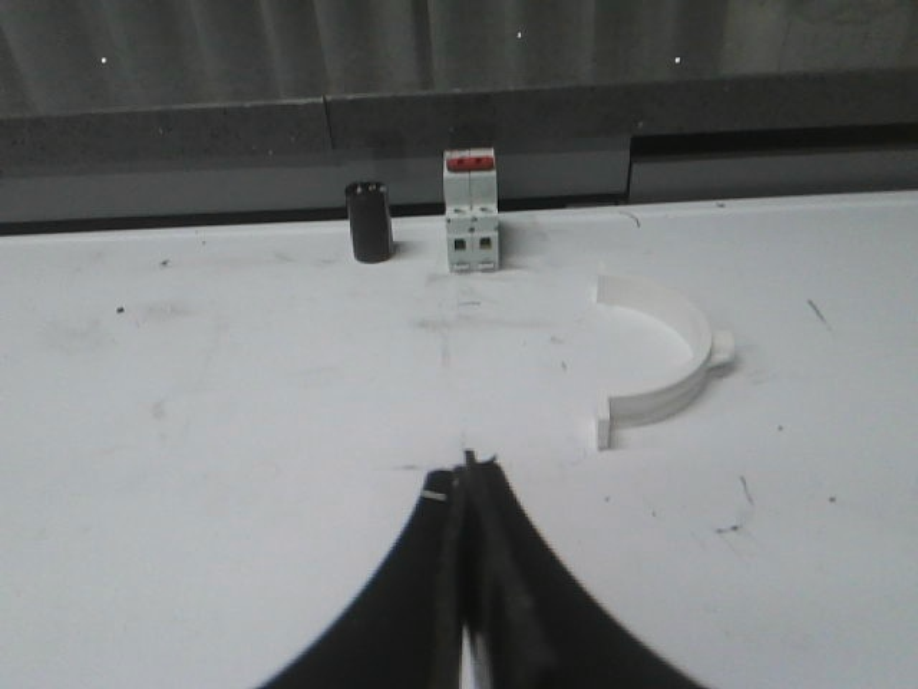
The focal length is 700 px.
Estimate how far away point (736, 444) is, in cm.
34.2
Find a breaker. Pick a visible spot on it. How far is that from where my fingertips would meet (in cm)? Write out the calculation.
Where the fingertips would meet: at (472, 521), depth: about 11.7 cm
Breaker: at (469, 171), depth: about 46.8 cm
Ahead = object depth - fingertip depth = 46.8 - 11.7 = 35.1 cm
Right of the fingertips: about 0.7 cm
Down from the fingertips: about -13.5 cm
Straight-line distance = sqrt(ahead^2 + right^2 + down^2) = sqrt(35.1^2 + 0.7^2 + (-13.5)^2) = 37.6 cm
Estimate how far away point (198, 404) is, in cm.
39.0
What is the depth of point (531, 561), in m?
0.083
